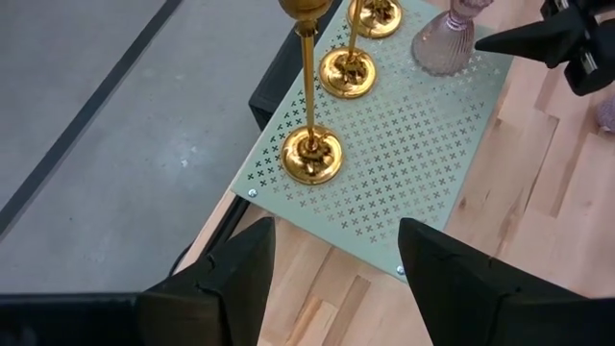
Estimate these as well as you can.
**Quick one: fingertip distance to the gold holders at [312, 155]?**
The gap is 8.7 inches.

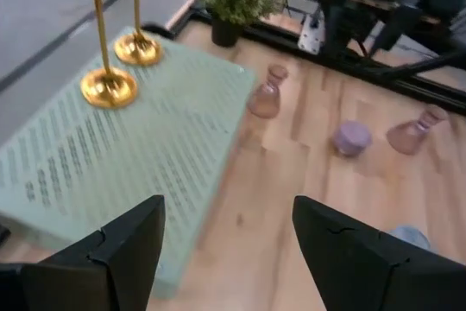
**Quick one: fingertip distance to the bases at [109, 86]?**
The gap is 11.1 inches.

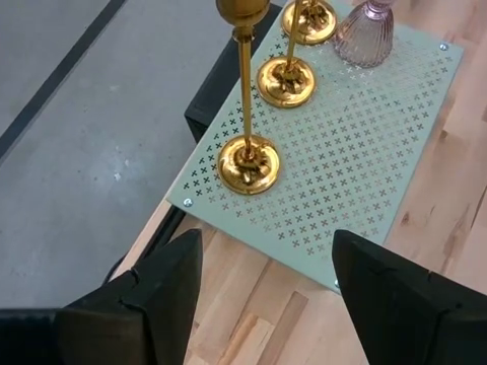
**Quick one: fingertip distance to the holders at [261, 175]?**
The gap is 9.1 inches.

